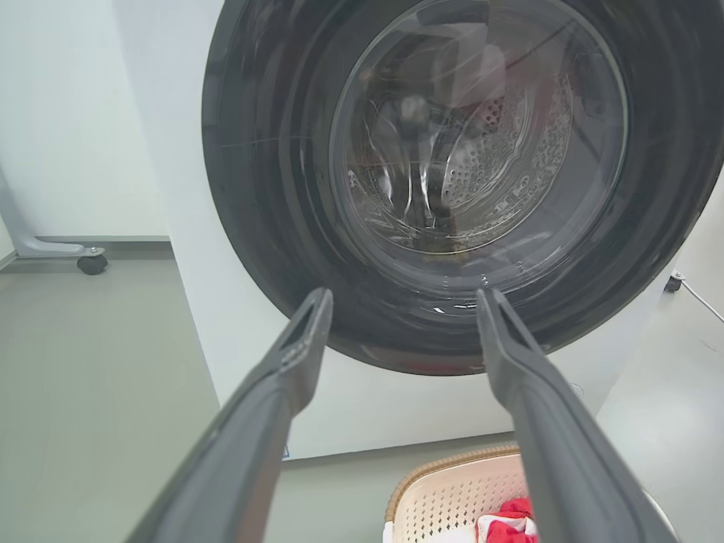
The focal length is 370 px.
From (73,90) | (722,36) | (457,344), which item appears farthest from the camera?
(73,90)

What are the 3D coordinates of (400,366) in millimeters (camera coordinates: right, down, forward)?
(50, 120, 458)

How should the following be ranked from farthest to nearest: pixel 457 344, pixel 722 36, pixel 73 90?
pixel 73 90
pixel 457 344
pixel 722 36

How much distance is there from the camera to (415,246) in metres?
0.43

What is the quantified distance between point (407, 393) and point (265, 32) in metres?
0.46

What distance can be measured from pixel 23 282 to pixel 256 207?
0.88 meters

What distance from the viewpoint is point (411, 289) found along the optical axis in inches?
16.84

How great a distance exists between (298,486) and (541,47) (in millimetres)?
636

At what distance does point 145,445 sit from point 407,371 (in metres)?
0.43

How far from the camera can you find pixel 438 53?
1.086 feet

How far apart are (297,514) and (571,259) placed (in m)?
0.51

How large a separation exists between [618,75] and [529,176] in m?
0.12

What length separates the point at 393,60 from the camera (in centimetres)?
33.0

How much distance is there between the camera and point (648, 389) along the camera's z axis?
2.459ft

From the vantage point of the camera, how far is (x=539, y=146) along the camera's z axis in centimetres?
38.6

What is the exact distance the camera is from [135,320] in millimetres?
818

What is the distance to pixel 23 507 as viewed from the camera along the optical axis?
0.49m

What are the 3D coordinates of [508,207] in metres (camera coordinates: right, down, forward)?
(0.175, -0.076, 0.425)

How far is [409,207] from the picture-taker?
417 millimetres

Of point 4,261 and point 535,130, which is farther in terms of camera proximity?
point 4,261

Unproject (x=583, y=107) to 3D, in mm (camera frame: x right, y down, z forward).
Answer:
(223, -167, 353)

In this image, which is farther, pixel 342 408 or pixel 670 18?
pixel 342 408

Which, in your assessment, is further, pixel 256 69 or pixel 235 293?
pixel 235 293
